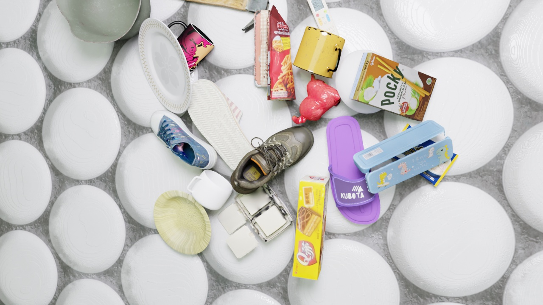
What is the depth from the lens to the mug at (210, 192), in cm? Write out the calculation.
Edges: (193, 177), (225, 203)
Actual span across the view ≈ 10.3 cm
Apparent span = √((225 − 193)² + (203 − 177)²) = 41 px
Focal length ≈ 390 px
Depth = focal length × actual span ÷ apparent span = 390 × 10.3 ÷ 41 = 98.0 cm
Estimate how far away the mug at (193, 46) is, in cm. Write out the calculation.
Edges: (172, 21), (195, 68)
Actual span across the view ≈ 13.3 cm
Apparent span = √((195 − 172)² + (68 − 21)²) = 52 px
Depth = focal length × actual span ÷ apparent span = 390 × 13.3 ÷ 52 = 99.8 cm
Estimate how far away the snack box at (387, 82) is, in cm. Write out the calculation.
Edges: (356, 75), (429, 100)
Actual span across the view ≈ 17.0 cm
Apparent span = √((429 − 356)² + (100 − 75)²) = 77 px
Depth = focal length × actual span ÷ apparent span = 390 × 17.0 ÷ 77 = 86.1 cm
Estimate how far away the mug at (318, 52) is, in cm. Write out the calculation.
Edges: (327, 32), (311, 73)
Actual span across the view ≈ 10.0 cm
Apparent span = √((327 − 311)² + (73 − 32)²) = 44 px
Depth = focal length × actual span ÷ apparent span = 390 × 10.0 ÷ 44 = 88.6 cm
